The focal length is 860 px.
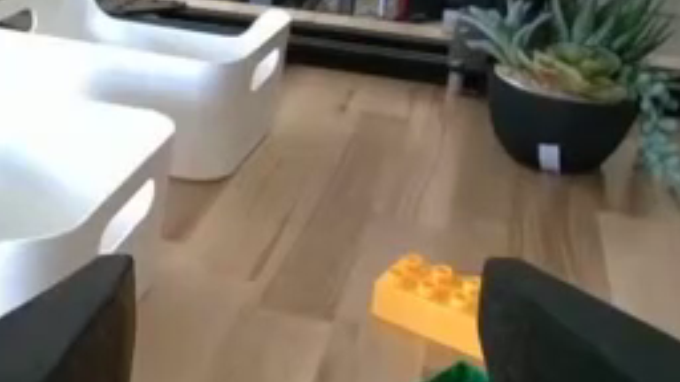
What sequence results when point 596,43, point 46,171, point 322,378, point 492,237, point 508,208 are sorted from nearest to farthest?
point 322,378 < point 46,171 < point 492,237 < point 508,208 < point 596,43

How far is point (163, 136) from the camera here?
0.382m

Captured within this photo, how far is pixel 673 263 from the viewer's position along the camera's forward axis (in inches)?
19.79

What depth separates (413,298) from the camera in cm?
41.1

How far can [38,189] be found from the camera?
442 millimetres

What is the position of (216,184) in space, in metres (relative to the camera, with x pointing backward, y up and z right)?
(-0.533, 0.004, -0.078)

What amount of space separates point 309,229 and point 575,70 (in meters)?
0.204

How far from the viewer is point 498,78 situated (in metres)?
0.598

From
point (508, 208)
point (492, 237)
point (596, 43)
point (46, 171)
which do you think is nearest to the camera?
point (46, 171)

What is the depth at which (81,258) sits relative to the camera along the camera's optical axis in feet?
1.040

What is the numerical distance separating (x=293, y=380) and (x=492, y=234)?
186mm

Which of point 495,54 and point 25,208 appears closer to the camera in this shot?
point 25,208

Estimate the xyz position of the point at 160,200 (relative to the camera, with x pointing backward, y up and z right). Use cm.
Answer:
(-39.7, -0.4, -8.4)

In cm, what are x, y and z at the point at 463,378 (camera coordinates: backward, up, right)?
(-35.6, -7.5, 4.8)

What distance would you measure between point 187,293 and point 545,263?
0.649 feet

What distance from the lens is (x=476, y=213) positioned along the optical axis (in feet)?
1.760

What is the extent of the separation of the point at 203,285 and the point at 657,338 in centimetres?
35.8

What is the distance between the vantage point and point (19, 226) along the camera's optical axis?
44.8 cm

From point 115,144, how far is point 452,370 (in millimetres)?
194

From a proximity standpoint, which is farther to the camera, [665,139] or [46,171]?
[665,139]

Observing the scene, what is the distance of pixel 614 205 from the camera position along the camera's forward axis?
0.564 m

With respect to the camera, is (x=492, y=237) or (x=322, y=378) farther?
(x=492, y=237)

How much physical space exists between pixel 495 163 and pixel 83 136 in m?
0.298
